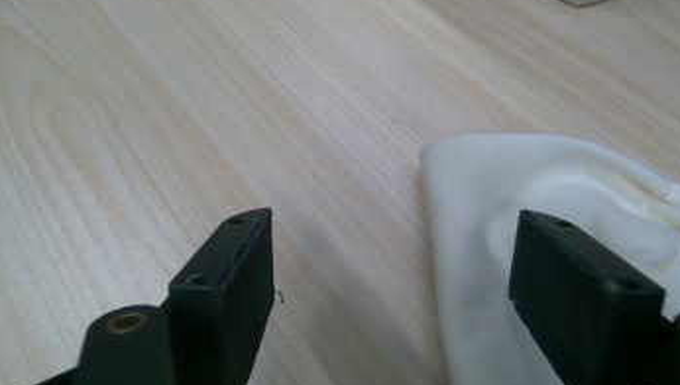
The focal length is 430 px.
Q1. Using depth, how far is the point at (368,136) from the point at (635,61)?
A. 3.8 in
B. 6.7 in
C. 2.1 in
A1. A

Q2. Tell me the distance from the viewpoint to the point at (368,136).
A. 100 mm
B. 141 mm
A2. B

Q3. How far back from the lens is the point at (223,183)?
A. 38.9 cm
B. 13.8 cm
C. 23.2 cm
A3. B

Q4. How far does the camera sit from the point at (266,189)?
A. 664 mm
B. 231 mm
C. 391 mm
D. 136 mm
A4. D

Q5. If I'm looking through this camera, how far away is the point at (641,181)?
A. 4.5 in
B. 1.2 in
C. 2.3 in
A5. A

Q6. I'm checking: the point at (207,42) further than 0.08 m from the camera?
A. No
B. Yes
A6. B

